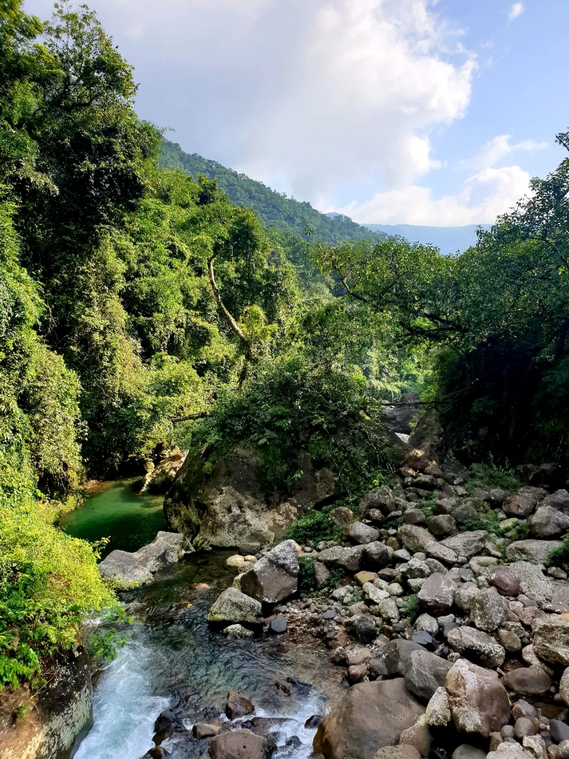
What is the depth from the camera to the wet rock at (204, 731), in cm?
557.4
